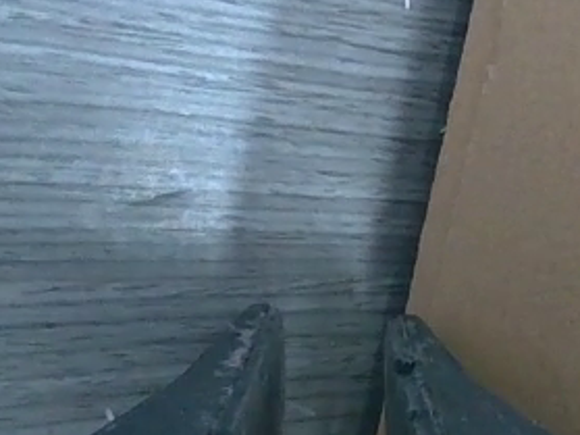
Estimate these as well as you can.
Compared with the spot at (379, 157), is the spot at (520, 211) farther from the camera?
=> Nope.
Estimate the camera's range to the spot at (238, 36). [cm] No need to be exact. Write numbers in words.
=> Fourteen centimetres.
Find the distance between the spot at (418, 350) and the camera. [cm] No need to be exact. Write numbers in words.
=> Twelve centimetres.
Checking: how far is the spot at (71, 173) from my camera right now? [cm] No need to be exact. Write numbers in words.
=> Thirteen centimetres.
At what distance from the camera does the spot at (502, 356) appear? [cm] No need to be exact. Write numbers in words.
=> Thirteen centimetres.
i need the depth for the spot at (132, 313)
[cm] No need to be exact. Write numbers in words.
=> Fourteen centimetres.
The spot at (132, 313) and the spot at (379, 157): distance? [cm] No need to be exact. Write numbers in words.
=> Five centimetres.
